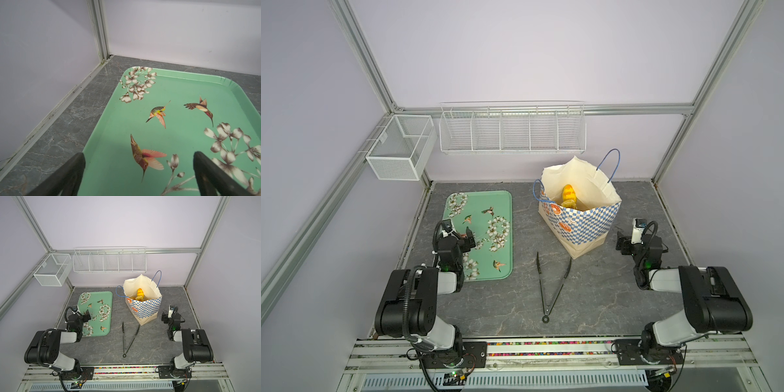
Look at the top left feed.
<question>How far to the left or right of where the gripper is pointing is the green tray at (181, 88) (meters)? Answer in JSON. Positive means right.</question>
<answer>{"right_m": 0.124}</answer>
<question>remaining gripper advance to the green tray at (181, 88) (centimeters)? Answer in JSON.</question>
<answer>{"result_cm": 21.1}</answer>
